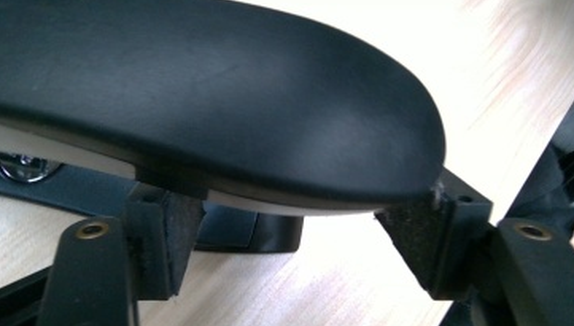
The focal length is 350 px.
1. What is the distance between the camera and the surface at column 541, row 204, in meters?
0.235 meters
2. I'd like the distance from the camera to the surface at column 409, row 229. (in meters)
0.091 meters
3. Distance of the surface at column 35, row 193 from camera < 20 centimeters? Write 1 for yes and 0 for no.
1
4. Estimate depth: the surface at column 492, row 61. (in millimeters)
232 millimeters
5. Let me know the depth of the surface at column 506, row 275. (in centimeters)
6.7 centimeters
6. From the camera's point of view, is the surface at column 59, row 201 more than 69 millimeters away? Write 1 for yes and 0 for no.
1
